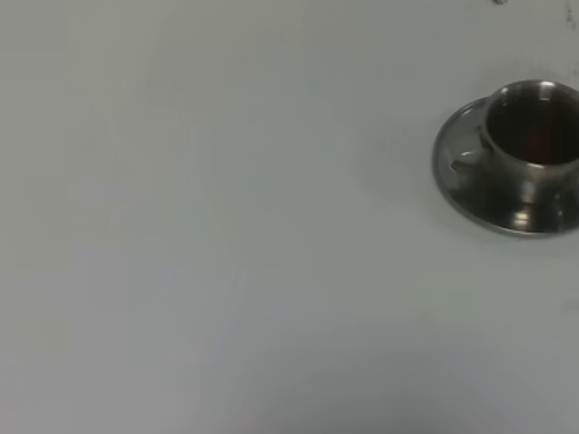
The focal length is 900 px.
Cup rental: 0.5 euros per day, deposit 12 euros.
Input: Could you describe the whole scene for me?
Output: A shiny metal cup sits on a matching round saucer at the right side of a pale, plain surface. Most of the surface is empty, with a few small dark marks near the top right corner.
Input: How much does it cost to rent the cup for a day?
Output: 0.5 euros
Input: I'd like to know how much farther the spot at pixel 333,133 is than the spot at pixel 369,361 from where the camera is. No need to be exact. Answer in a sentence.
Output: The spot at pixel 333,133 sits deeper in the scene than the spot at pixel 369,361, by 8 cm.
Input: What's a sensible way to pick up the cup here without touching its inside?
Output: Grip it by the handle.
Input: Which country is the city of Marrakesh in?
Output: Marrakesh is in Morocco.
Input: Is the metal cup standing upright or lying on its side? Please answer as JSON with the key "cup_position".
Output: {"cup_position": "upright"}
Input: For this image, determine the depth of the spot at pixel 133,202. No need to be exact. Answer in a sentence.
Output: Along the camera's viewing axis, the spot at pixel 133,202 is 46 cm out.
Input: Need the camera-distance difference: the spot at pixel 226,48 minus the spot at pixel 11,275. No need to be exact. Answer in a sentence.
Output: How much farther the spot at pixel 226,48 is than the spot at pixel 11,275 from the camera: 9 cm.
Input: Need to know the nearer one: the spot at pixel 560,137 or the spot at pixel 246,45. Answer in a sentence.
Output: From the camera's viewpoint, the closer of the spot at pixel 560,137 and the spot at pixel 246,45 is the spot at pixel 560,137.
